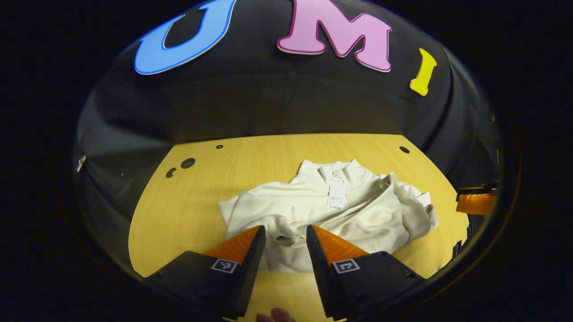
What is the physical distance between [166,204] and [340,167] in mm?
485

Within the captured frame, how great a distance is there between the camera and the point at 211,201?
28.6 cm

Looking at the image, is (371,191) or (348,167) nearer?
(371,191)

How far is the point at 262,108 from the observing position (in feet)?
1.262

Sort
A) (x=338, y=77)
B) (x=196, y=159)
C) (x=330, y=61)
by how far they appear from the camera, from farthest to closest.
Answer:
(x=196, y=159), (x=338, y=77), (x=330, y=61)

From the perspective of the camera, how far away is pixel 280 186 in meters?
0.316

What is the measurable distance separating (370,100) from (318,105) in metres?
0.190

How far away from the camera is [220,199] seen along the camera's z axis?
295 mm

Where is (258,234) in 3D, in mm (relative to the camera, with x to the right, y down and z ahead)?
(-25, 73, 117)

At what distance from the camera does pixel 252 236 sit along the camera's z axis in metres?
0.111

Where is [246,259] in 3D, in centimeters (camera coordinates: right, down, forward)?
(-2.6, 7.2, 7.3)

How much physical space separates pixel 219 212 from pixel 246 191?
0.267ft

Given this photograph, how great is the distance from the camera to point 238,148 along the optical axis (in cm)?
45.6

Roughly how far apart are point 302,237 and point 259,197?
0.419ft

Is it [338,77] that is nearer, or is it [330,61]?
[330,61]

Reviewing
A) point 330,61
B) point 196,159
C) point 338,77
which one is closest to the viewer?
point 330,61

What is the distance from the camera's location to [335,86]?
1.072 feet

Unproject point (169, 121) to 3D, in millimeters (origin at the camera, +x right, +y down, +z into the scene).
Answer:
(-367, -154, 328)

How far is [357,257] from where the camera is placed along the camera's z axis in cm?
6.9

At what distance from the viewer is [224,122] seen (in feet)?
1.321

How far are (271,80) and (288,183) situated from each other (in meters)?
0.296

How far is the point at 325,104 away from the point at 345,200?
310 millimetres
